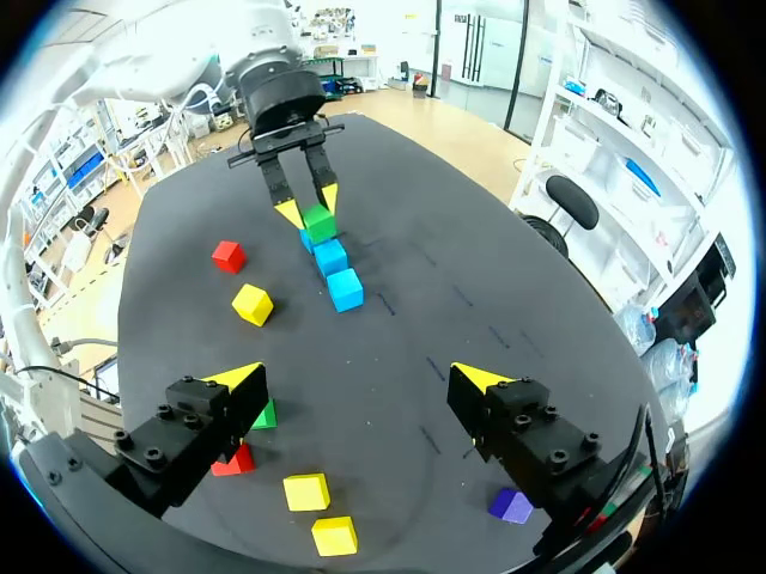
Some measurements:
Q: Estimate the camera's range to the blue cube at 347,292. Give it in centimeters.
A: 25.2 cm or so.
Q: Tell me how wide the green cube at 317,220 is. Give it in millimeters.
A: Just about 33 mm.
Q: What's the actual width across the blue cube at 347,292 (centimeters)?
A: Somewhere near 3.4 cm.
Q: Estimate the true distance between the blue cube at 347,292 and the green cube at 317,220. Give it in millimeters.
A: 83 mm
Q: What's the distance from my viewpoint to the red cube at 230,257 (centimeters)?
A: 28.6 cm or so.
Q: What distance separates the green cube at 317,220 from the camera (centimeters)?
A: Estimated at 26.0 cm.
